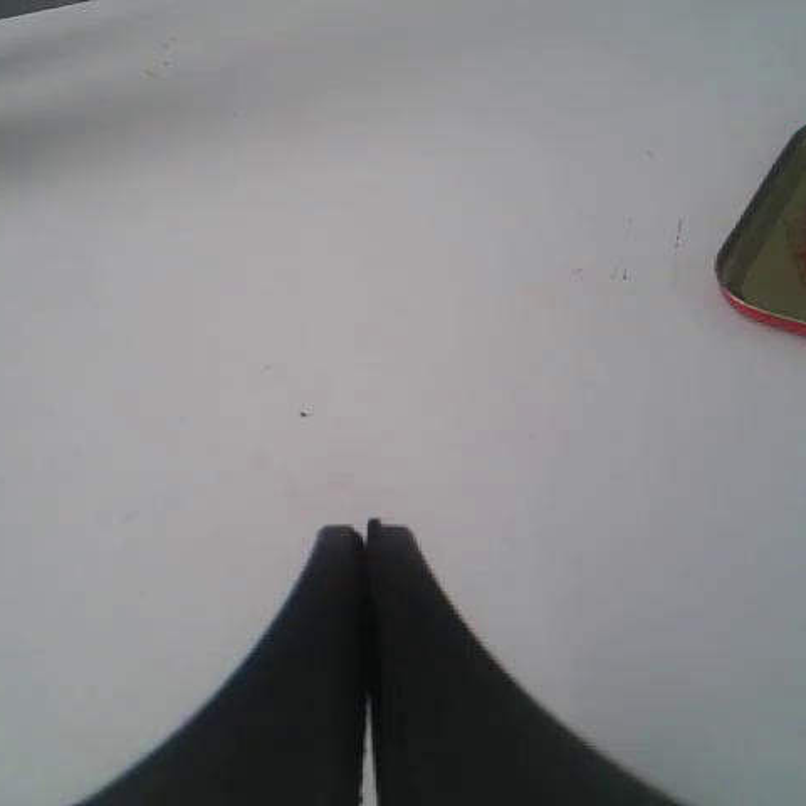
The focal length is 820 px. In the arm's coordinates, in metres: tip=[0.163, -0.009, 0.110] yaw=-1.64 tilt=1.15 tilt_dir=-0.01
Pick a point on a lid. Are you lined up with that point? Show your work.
Lid: at (774, 252)
Spot straight below the gripper: below the picture
Gap right in the picture ~ 0.152 m
Gap up in the picture ~ 0.203 m
Picture right, in the arm's axes = (cos(yaw), sin(yaw)) = (cos(-1.64), sin(-1.64)) = (-0.069, -0.998)
Picture up, in the arm's axes = (-sin(yaw), cos(yaw)) = (0.998, -0.069)
Move = gap right * picture right + gap up * picture up = 0.152 * (-0.069, -0.998) + 0.203 * (0.998, -0.069) = (0.192, -0.166) m
Goal = tip + move = (0.163, -0.009) + (0.192, -0.166) = (0.355, -0.175) m
Length of the move = sqrt(0.192**2 + (-0.166)**2) = 0.254 m
Lined up (within 0.02 m)? 0.254 >= 0.02, so no
